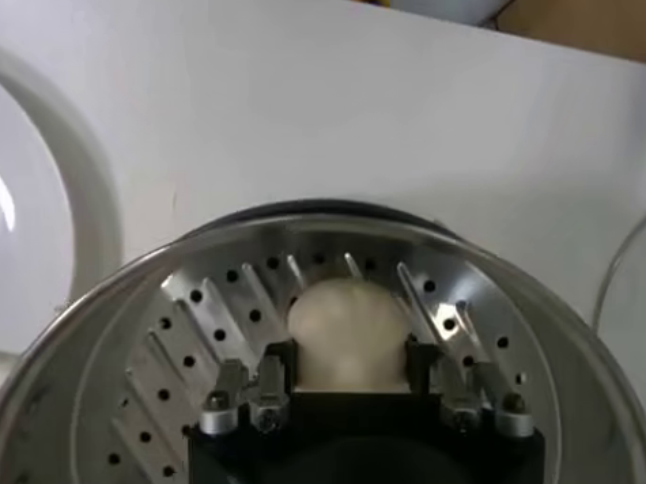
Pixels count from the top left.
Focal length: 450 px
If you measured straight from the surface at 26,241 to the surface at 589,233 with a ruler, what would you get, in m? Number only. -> 0.482
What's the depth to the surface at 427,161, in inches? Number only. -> 14.8
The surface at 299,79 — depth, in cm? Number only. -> 36.7
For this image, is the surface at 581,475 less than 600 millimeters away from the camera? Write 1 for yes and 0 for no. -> 1
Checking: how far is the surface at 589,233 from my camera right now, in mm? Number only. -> 387
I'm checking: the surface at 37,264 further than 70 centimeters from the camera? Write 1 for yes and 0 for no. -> 0
